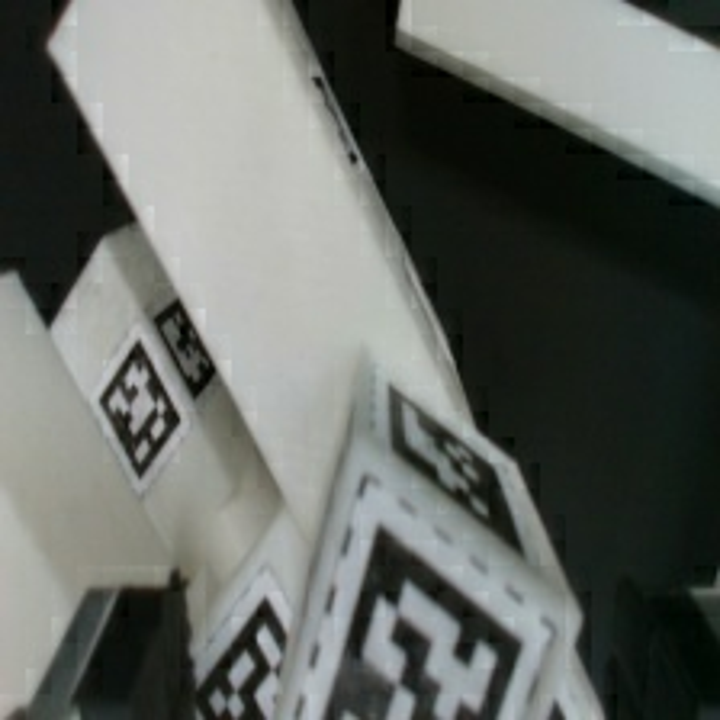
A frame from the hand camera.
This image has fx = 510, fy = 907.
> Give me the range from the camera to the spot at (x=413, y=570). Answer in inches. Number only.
2.5
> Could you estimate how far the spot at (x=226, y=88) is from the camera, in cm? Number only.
8.6
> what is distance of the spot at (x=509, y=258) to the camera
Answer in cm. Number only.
18.7
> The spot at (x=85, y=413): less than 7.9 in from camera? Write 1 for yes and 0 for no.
1
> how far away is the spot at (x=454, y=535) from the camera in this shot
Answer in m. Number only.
0.061
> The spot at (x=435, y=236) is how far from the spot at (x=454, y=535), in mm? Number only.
132
